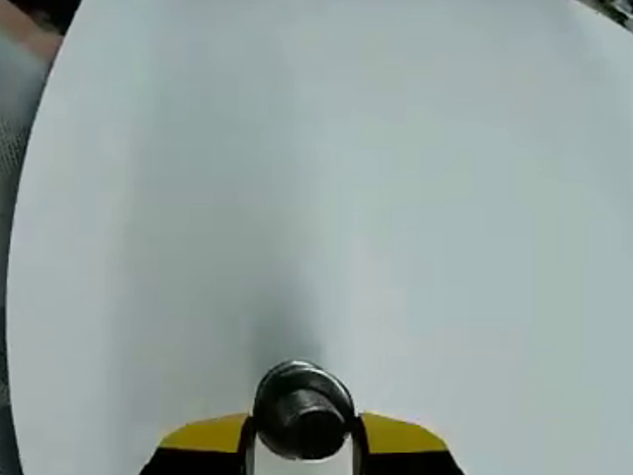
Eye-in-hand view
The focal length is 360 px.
Question: please estimate depth for the surface at <422, 45>
Answer: 9.3 inches.

Question: please estimate depth for the surface at <23, 420>
Answer: 5.2 inches.

Question: please estimate depth for the surface at <276, 202>
Answer: 7.3 inches.

Question: please estimate depth for the surface at <571, 205>
Answer: 8.5 inches.

Question: please estimate depth for the surface at <504, 260>
Answer: 7.7 inches.

Question: please estimate depth for the surface at <45, 341>
Answer: 5.8 inches.

